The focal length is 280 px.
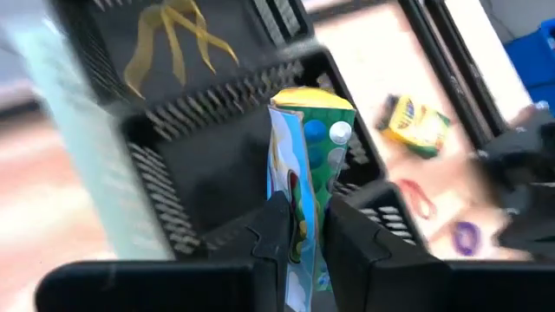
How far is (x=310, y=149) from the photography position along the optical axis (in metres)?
0.079

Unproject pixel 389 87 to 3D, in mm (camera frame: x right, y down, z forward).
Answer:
(186, -119, 472)

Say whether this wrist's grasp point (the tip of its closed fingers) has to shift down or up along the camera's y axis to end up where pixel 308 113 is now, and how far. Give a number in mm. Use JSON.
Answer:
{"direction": "up", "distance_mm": 31}

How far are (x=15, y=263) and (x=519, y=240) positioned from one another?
49.9 cm

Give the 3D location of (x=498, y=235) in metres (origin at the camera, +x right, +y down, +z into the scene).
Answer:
(0.198, 0.069, 0.251)

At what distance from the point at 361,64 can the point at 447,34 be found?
186mm

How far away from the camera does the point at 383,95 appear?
1.529 feet

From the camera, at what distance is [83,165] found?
0.665ft

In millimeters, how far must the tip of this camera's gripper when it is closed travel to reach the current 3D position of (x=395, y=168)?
381

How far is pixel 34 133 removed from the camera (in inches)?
12.99

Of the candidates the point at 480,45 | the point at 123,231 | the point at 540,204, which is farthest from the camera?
the point at 480,45

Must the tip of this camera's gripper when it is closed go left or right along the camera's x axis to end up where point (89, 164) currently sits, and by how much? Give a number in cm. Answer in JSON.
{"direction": "left", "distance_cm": 14.9}

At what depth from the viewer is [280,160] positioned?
0.092 meters

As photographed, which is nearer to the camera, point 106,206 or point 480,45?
point 106,206

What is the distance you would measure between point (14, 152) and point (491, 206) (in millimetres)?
700

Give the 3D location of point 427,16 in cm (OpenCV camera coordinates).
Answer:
(26.8, -25.6, 50.2)

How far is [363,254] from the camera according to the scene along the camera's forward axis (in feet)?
0.201

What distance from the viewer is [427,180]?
459mm

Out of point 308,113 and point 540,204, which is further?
point 540,204

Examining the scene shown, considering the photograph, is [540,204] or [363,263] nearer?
[363,263]

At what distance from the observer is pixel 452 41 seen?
504 millimetres

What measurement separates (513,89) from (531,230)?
434 mm

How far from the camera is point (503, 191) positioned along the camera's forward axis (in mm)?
484

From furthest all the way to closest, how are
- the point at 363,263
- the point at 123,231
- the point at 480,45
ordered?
the point at 480,45, the point at 123,231, the point at 363,263

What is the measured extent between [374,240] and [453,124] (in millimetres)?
520

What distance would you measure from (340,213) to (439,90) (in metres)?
0.513

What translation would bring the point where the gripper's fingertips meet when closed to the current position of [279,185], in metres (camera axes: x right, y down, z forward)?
(-0.010, -0.009, -0.008)
